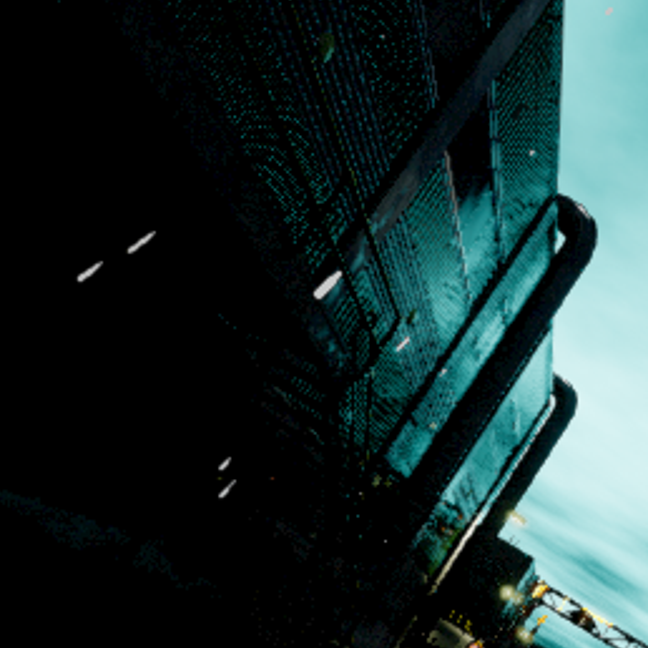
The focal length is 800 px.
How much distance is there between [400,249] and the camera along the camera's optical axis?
17.1 meters

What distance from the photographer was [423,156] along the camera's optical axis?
15685 millimetres

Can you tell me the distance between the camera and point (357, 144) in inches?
554

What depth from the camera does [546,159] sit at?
2201 cm

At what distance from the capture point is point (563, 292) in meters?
24.0

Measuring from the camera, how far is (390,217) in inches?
616

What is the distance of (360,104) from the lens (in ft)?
44.7

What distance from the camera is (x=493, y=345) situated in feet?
86.2

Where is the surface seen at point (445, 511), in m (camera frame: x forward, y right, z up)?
(30.91, 4.90, -7.41)

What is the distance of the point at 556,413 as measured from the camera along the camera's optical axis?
36.0 meters
